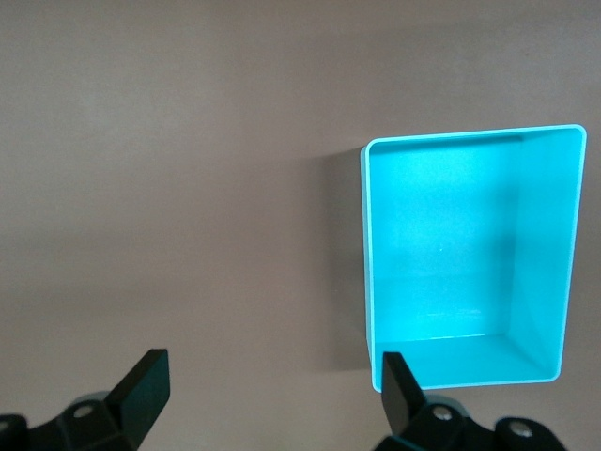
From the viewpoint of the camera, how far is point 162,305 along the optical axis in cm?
55.0

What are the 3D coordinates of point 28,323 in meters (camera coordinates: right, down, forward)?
(-0.424, 0.149, 0.556)

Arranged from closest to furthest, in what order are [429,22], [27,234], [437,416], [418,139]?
[437,416] < [418,139] < [429,22] < [27,234]

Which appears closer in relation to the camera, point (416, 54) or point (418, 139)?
point (418, 139)

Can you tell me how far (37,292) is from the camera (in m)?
0.545

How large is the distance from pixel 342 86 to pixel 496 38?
0.208 metres

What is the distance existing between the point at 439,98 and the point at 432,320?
0.323 metres

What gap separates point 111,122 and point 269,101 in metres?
0.218

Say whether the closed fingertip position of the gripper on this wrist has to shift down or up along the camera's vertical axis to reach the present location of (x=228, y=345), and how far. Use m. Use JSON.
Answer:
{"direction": "down", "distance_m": 0.125}

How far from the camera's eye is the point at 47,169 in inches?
19.80

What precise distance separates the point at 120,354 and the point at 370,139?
502 mm

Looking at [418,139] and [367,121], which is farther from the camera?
[367,121]

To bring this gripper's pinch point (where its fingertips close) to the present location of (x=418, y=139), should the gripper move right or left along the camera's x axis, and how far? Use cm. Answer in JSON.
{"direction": "right", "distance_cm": 14.7}

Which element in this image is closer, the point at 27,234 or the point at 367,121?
the point at 367,121

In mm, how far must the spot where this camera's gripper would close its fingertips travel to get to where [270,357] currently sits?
433

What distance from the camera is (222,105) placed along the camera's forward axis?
485 mm

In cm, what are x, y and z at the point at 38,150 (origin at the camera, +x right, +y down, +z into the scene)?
(-36.5, -10.5, 49.7)

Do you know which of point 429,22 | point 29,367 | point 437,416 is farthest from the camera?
point 29,367

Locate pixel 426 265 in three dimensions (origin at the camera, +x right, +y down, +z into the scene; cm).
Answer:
(18.2, 5.6, 53.2)

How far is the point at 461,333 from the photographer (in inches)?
21.88

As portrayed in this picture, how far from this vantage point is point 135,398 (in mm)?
119

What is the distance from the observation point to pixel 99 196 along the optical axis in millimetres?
512

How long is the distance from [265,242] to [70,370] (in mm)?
381

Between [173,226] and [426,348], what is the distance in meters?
0.412

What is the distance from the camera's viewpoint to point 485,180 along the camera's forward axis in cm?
50.5

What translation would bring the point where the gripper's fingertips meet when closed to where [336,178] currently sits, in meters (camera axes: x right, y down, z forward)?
(0.058, -0.127, 0.343)

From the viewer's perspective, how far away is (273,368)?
1.885 feet
